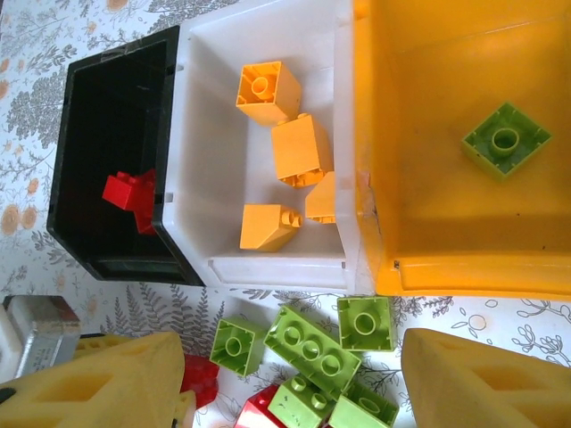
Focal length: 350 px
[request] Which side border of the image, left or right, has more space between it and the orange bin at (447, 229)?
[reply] left
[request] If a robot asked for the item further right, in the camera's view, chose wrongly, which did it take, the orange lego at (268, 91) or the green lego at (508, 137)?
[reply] the orange lego
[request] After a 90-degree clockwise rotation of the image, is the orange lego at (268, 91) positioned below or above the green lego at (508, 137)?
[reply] above
